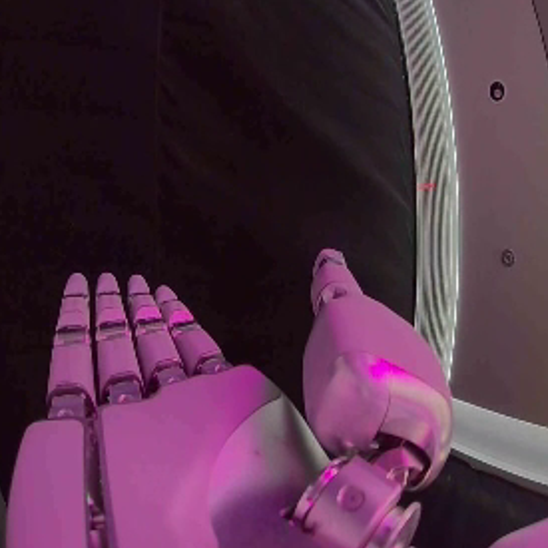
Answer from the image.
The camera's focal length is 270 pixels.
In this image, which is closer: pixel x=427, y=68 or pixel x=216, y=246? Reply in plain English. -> Depth-wise, of pixel x=427, y=68 and pixel x=216, y=246, the nearer is pixel x=216, y=246.
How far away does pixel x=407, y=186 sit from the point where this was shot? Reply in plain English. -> The camera depth at pixel x=407, y=186 is 1293 mm.
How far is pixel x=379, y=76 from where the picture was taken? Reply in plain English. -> The camera depth at pixel x=379, y=76 is 1130 mm.
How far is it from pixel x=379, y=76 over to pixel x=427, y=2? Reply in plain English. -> Taking depth into account, pixel x=379, y=76 and pixel x=427, y=2 are 705 mm apart.
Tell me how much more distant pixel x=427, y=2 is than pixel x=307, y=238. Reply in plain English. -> Pixel x=427, y=2 sits deeper in the scene than pixel x=307, y=238, by 272 mm.
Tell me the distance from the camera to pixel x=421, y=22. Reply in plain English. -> The depth of pixel x=421, y=22 is 1219 mm.
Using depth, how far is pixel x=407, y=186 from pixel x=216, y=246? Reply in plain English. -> The segment joining pixel x=407, y=186 and pixel x=216, y=246 has a length of 1071 mm.
